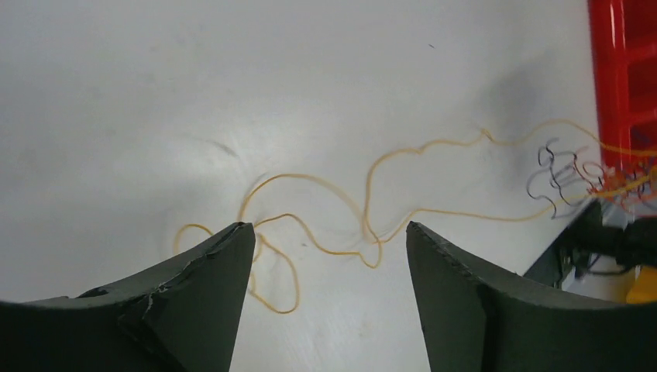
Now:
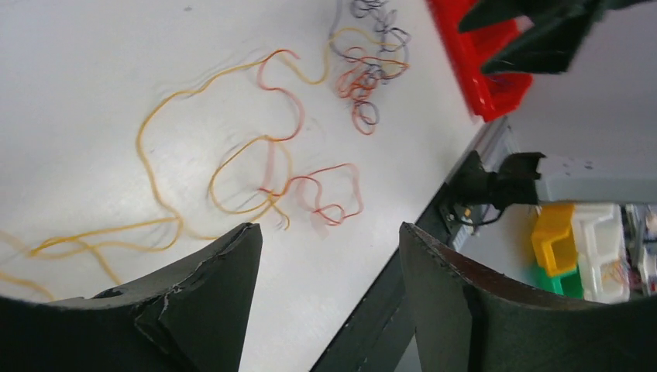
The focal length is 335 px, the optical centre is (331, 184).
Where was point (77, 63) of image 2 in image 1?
[370, 86]
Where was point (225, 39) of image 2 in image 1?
[454, 79]
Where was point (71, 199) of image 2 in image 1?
[344, 189]
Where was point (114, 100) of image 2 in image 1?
[382, 118]
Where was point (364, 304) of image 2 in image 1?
hidden
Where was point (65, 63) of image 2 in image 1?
[363, 85]
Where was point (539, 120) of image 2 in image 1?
out of view
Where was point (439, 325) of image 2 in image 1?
on the gripper
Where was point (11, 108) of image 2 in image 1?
[330, 115]
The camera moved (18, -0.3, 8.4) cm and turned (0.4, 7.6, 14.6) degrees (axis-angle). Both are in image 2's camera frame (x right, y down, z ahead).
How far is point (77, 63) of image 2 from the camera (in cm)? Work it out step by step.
In image 1: (370, 86)
Lens distortion: small
With the camera's turn undone = (370, 86) rotated by (-0.4, -7.6, -14.6) degrees = (300, 88)
Disparity in x = 300 - 77 = 223 px
Pixels from centre = 300 - 331 = -31 px
Depth = (focal length * move right - pixels from centre * move ahead) / disparity = (335 * 18 - (-31) * 8.4) / 223 = (6030 - (-260.4)) / 223 = 6290.4 / 223 = 28.2 cm
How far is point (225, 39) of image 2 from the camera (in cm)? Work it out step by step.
In image 1: (454, 79)
Lens distortion: small
With the camera's turn undone = (454, 79) rotated by (-0.4, -7.6, -14.6) degrees = (377, 64)
Disparity in x = 377 - 225 = 152 px
Pixels from centre = 377 - 331 = 46 px
Depth = (focal length * move right - pixels from centre * move ahead) / disparity = (335 * 18 - 46 * 8.4) / 152 = (6030 - 386.4) / 152 = 5643.6 / 152 = 37.1 cm
